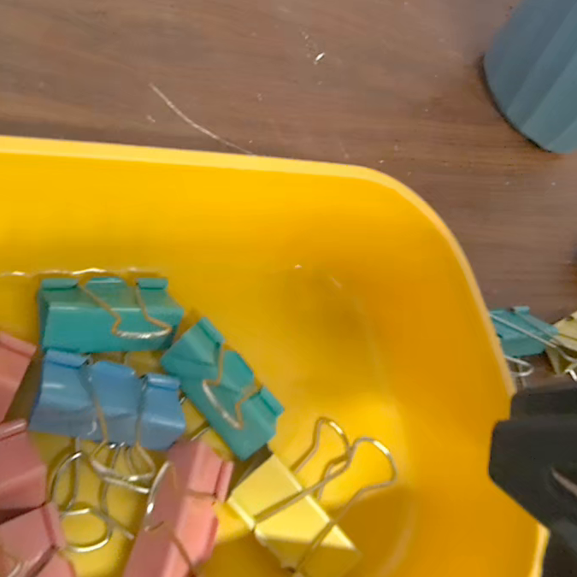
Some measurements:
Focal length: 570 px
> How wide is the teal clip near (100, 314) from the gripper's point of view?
30 millimeters
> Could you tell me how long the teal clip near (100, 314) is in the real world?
54 millimeters
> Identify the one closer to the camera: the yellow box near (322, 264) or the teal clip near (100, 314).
The teal clip
